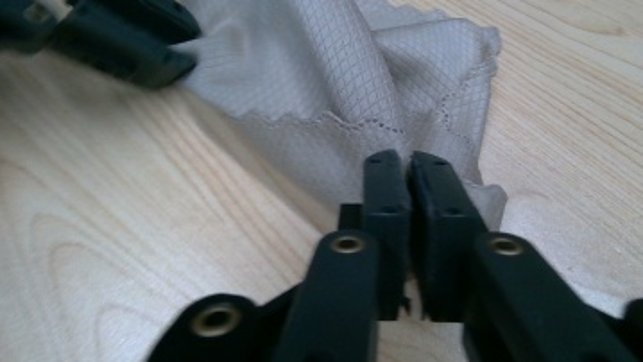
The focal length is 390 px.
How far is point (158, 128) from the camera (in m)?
0.152
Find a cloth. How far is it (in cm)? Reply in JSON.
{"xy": [344, 76], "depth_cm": 12.2}
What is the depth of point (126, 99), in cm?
15.8
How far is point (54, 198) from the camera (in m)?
0.138
